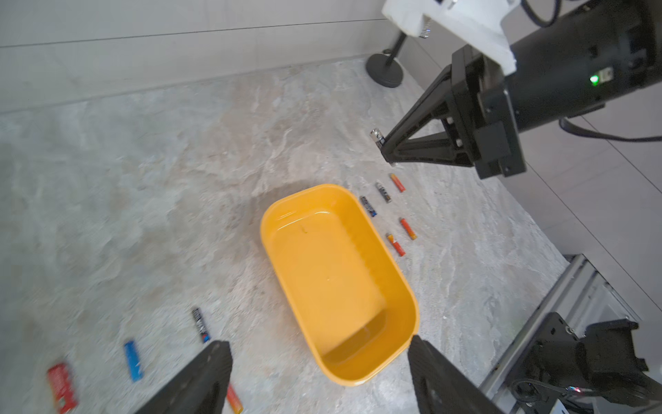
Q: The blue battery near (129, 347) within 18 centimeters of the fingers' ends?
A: No
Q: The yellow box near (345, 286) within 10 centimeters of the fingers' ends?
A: No
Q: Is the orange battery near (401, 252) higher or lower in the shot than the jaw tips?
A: Higher
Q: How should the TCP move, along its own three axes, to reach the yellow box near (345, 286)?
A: Right: 3.6 centimeters, down: 17.5 centimeters and forward: 21.8 centimeters
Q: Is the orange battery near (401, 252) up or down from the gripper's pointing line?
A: Down
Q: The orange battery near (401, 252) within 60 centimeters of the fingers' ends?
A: Yes
